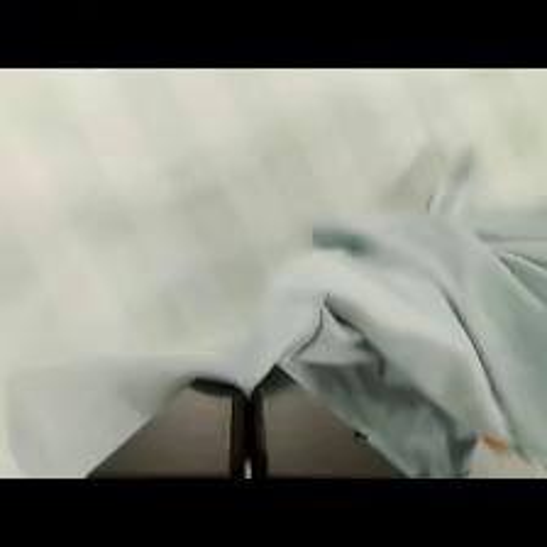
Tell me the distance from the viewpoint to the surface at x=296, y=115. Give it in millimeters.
481 millimeters
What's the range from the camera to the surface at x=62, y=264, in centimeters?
42.1 centimeters
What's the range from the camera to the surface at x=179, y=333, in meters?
0.439 meters
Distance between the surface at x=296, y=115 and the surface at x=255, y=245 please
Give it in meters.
0.114 meters
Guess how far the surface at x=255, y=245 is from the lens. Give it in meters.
0.463 meters
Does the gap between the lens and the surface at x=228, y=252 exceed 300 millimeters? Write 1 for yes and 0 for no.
1
